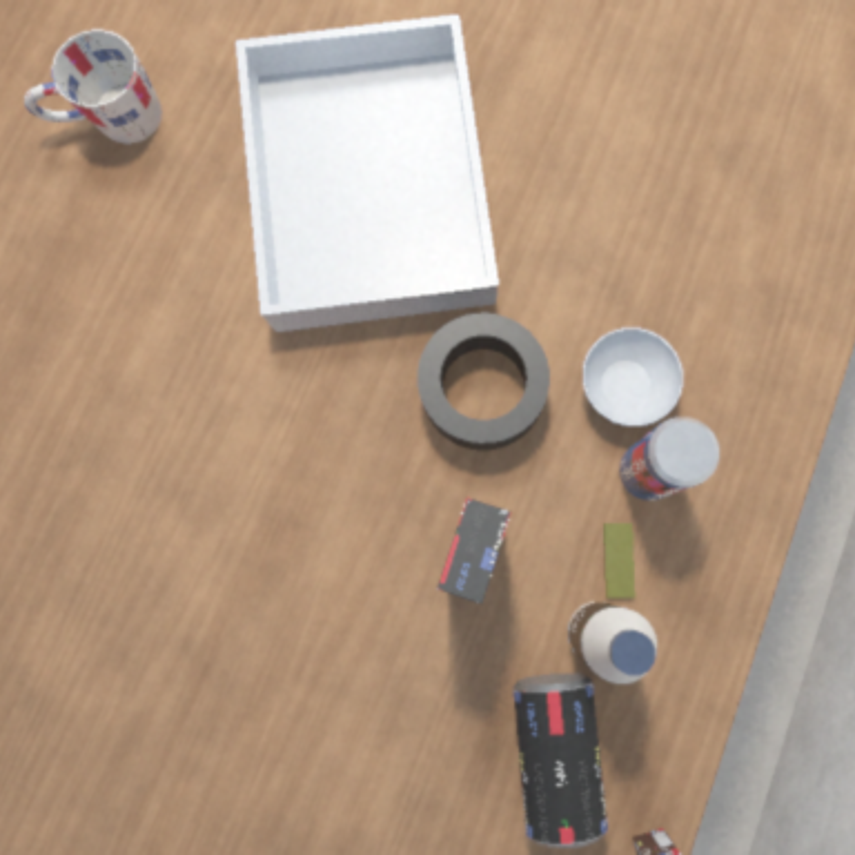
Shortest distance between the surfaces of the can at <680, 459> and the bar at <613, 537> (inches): 1 inch
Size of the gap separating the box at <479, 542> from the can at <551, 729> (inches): 3 inches
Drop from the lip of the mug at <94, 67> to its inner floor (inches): 3 inches
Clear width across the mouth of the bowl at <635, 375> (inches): 3 inches
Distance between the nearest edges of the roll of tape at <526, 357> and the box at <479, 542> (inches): 2 inches
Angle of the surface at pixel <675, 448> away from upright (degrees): 90°
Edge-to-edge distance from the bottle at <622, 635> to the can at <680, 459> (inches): 4 inches
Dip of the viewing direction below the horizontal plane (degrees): 79°
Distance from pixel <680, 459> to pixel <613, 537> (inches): 6 inches
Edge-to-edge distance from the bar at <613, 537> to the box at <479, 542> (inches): 4 inches
